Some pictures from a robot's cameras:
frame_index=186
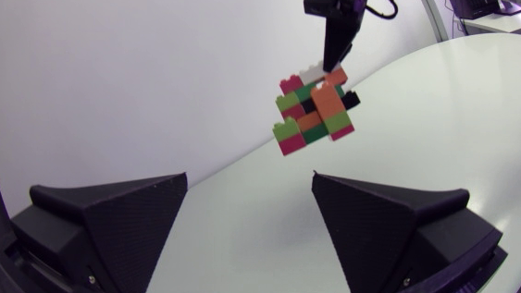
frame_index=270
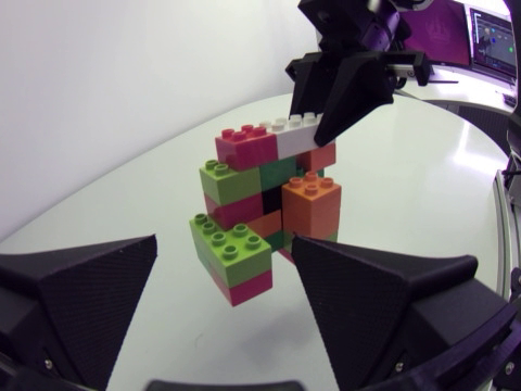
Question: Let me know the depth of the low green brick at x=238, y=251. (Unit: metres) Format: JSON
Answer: {"result_m": 0.143}

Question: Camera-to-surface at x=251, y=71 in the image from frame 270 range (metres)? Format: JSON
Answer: {"result_m": 0.907}

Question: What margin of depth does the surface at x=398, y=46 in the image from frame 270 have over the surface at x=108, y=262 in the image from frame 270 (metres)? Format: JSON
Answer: {"result_m": 0.152}

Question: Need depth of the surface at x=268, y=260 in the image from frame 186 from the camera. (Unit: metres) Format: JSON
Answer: {"result_m": 0.296}

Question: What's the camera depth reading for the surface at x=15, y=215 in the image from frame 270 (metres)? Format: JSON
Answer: {"result_m": 0.411}

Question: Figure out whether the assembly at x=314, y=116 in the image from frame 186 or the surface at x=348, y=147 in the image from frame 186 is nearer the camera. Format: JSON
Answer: {"result": "assembly at x=314, y=116 in the image from frame 186"}

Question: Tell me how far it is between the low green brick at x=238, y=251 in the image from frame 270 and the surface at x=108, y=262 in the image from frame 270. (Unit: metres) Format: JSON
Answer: {"result_m": 0.085}

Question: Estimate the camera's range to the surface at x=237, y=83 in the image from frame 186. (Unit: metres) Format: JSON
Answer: {"result_m": 0.695}

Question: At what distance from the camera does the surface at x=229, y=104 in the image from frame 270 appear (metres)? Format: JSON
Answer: {"result_m": 0.884}

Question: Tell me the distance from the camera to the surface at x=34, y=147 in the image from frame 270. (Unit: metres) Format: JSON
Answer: {"result_m": 0.416}

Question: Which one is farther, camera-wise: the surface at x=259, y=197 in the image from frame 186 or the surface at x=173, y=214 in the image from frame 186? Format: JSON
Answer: {"result": "surface at x=259, y=197 in the image from frame 186"}

